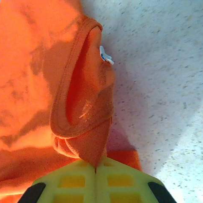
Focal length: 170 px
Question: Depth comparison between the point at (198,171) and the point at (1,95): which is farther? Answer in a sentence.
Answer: Comparing how far the point at (198,171) and the point at (1,95) are from the camera, the farther is the point at (1,95).

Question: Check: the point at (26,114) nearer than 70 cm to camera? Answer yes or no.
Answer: yes

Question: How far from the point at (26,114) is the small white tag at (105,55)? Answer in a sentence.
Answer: From the small white tag at (105,55) to the point at (26,114) it is 18.5 cm.

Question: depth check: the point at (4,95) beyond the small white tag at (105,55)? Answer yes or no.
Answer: yes

